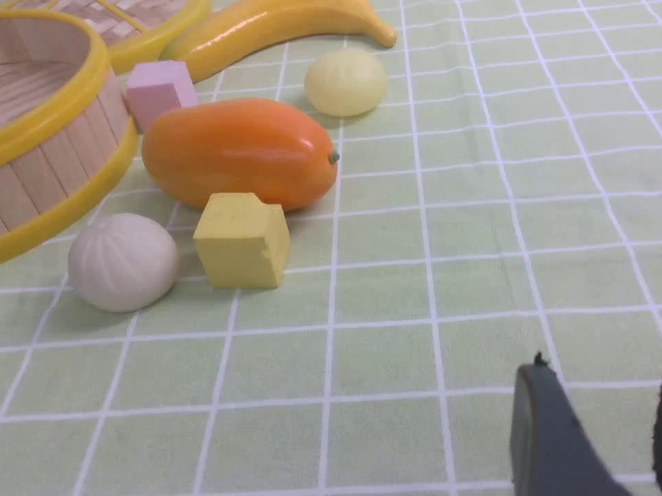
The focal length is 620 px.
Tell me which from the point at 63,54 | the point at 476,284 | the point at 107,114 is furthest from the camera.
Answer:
the point at 63,54

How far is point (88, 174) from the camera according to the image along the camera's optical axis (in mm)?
377

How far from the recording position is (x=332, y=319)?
287 millimetres

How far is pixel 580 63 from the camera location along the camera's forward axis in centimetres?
40.1

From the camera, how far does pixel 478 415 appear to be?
0.240m

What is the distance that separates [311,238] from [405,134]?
0.101 meters

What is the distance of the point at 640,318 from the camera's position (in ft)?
0.846

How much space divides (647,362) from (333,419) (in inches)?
5.00

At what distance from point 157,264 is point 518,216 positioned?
0.590 feet

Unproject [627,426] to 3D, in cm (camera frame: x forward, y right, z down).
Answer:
(22.6, 10.9, 6.6)

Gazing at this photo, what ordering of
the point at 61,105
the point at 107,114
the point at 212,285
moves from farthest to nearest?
the point at 107,114 > the point at 61,105 > the point at 212,285

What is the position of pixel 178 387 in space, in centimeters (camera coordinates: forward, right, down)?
(27.5, -6.6, 6.1)

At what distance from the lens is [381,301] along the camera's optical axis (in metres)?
0.289

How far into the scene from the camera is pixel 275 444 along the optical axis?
0.811ft

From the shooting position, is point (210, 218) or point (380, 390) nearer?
point (380, 390)

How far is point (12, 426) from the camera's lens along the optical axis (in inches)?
10.90

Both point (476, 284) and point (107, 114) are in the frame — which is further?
point (107, 114)

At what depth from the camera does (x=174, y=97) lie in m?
0.416

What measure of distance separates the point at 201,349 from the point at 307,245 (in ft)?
0.251

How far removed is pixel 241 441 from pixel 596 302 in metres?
0.161

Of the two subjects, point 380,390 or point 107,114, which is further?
point 107,114

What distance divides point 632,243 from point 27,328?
11.62 inches

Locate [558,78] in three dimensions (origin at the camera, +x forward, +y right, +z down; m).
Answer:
(0.393, 0.144, -0.108)
